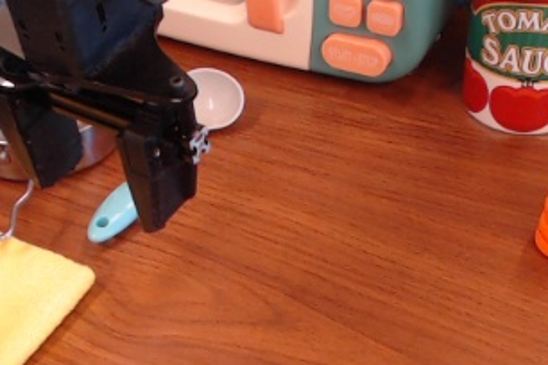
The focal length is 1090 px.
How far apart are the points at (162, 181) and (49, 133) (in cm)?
6.7
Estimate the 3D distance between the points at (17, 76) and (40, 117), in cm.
2.2
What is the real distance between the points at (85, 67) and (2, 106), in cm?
5.4
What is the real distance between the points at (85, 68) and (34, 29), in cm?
2.0
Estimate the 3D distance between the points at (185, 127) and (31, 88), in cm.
7.1
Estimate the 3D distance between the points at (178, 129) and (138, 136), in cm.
1.4
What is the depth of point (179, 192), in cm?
40.7
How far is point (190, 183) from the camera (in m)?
0.408
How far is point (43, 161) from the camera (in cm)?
42.2
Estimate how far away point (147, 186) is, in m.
0.381
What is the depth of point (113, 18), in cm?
36.4
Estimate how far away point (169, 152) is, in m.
0.376
